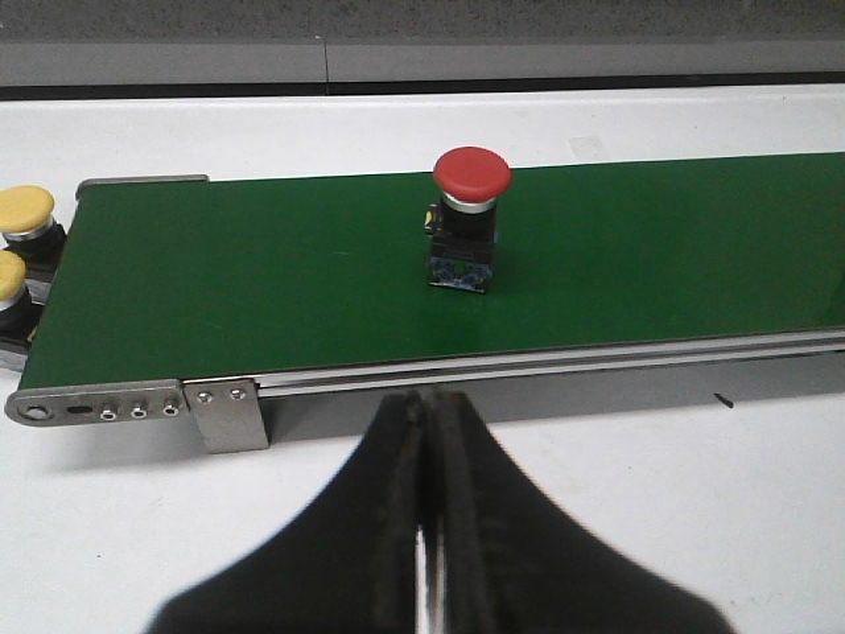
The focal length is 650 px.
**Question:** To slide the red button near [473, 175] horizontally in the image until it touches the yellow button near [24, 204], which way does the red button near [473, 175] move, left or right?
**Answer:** Left

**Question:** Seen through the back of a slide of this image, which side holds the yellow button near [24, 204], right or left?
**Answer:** Right

